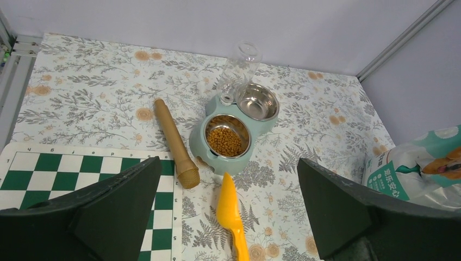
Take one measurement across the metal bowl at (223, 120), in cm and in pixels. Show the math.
True size ≈ 11.4 cm
Opposite edges: (204, 134), (250, 138)
Size in the image = sqrt((250 - 204)^2 + (138 - 134)^2) = 46 px
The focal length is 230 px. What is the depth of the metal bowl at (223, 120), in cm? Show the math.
Depth = focal length * true size / size in the image = 230 * 11.4 / 46 = 57.0 cm
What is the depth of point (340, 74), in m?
0.969
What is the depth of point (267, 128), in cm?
65.5
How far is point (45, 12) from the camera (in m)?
0.557
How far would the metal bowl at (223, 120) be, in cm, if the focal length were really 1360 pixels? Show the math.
Depth = focal length * true size / size in the image = 1360 * 11.4 / 46 = 337.0 cm
